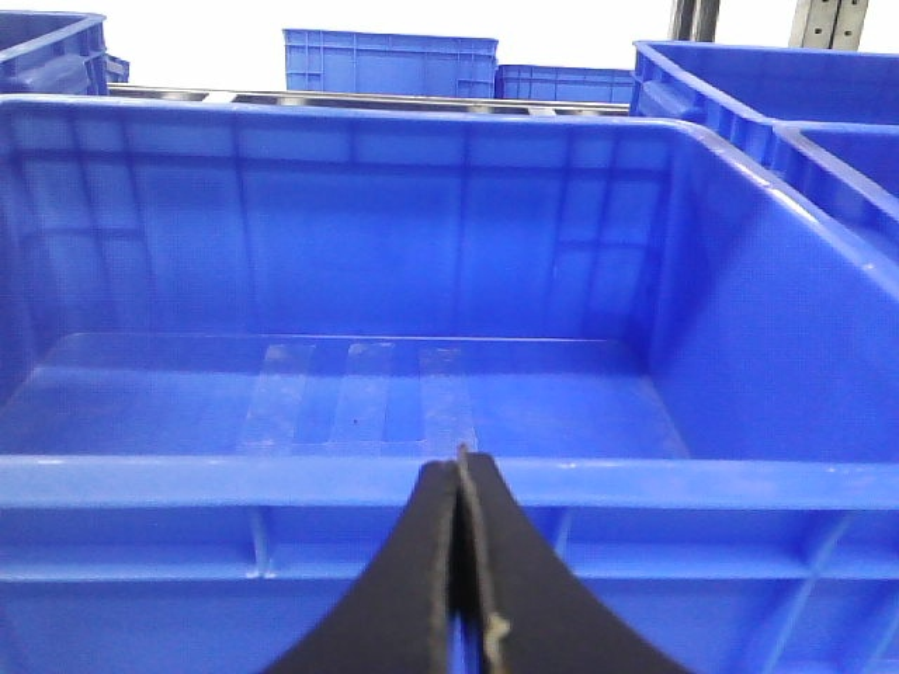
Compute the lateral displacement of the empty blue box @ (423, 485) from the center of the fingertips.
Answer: 0.6 centimeters to the left
